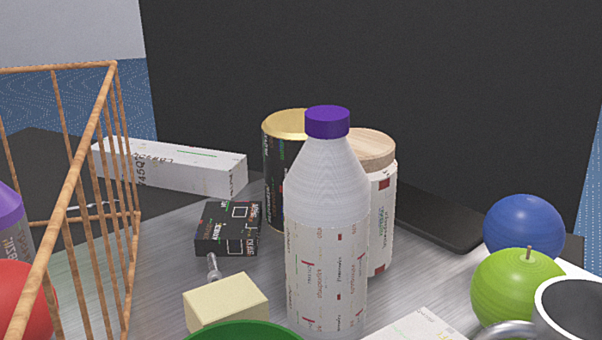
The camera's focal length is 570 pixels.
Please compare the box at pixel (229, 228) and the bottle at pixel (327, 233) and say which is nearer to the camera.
bottle

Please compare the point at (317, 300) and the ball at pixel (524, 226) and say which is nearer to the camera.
point at (317, 300)

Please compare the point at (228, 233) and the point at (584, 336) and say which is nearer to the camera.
point at (584, 336)

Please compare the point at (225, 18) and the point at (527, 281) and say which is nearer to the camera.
point at (527, 281)

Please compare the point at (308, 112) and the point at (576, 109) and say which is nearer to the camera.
point at (308, 112)

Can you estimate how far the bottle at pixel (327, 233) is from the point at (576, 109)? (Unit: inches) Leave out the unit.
22.0

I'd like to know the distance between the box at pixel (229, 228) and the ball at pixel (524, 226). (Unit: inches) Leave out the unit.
10.2

